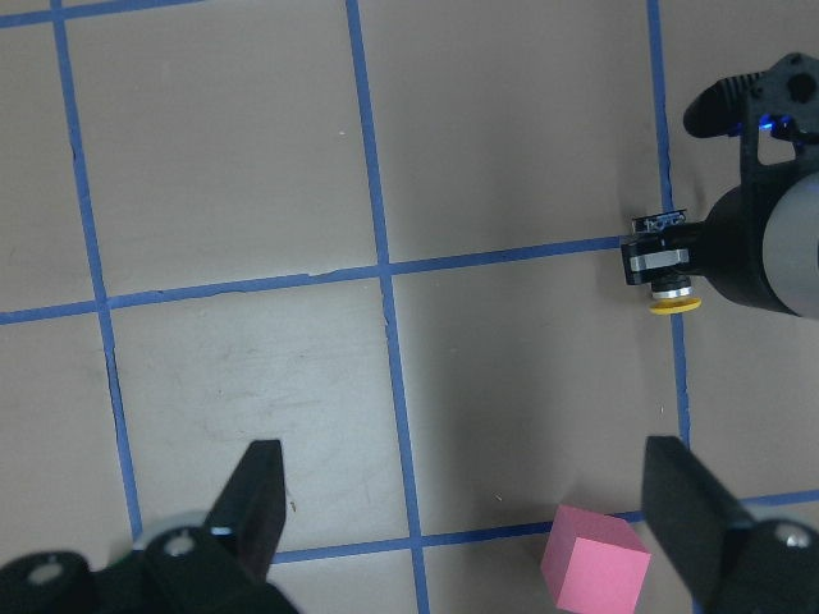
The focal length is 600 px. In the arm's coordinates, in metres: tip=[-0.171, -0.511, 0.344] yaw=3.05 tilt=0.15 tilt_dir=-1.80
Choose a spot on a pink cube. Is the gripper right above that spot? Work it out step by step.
Pink cube: pixel (595, 559)
Spot straight below the gripper: (435, 326)
Error right in the image ≈ 0.118 m
Error up in the image ≈ -0.174 m
Image right, in the arm's axes = (cos(yaw), sin(yaw)) = (cos(3.05), sin(3.05)) = (-0.996, 0.091)
Image up, in the arm's axes = (-sin(yaw), cos(yaw)) = (-0.091, -0.996)
Move = error right * image right + error up * image up = 0.118 * (-0.996, 0.091) + (-0.174) * (-0.091, -0.996) = (-0.102, 0.184) m
Target = tip + move = (-0.171, -0.511) + (-0.102, 0.184) = (-0.273, -0.327) m
Length of the move = sqrt((-0.102)^2 + 0.184^2) = 0.210 m
Lined up (within 0.02 m)? 0.210 >= 0.02, so no
